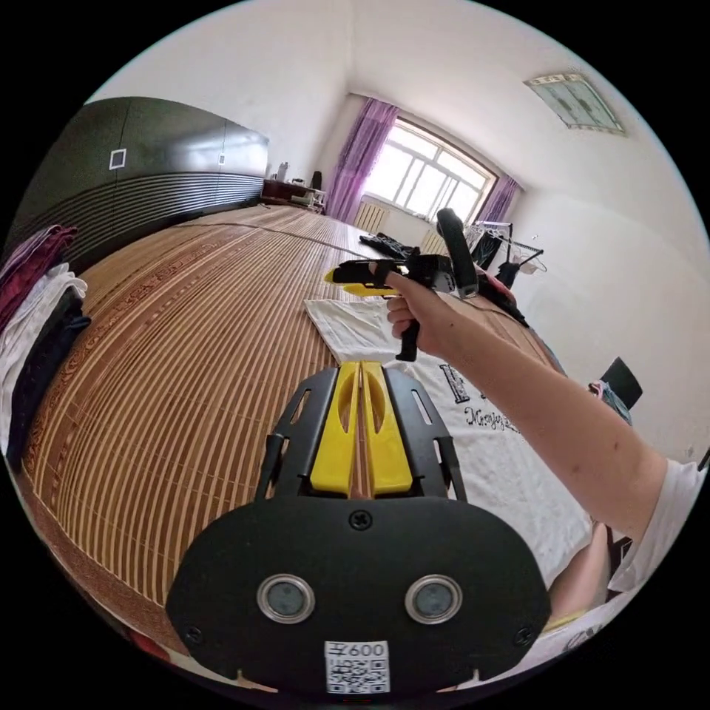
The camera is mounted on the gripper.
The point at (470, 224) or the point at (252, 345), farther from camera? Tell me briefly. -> The point at (470, 224), I'd say.
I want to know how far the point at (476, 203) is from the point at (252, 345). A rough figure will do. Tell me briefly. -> Close to 6.83 m.
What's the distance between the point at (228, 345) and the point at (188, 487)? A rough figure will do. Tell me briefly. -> Estimated: 0.31 m.
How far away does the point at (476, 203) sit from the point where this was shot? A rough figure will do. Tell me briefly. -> Depth: 4.27 m.
